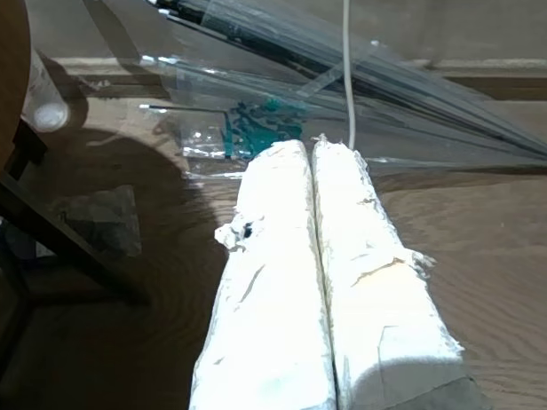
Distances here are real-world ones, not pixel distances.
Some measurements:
range pixel 449,178 to pixel 58,279 ... 54 cm
pixel 202,310 depth estimate ... 74 cm
range to pixel 392,58 ... 68 cm
pixel 58,279 z distance from camera ... 74 cm
sensor-to-pixel 83,341 distance ... 73 cm
pixel 26,342 ↔ pixel 392,58 distance ... 58 cm
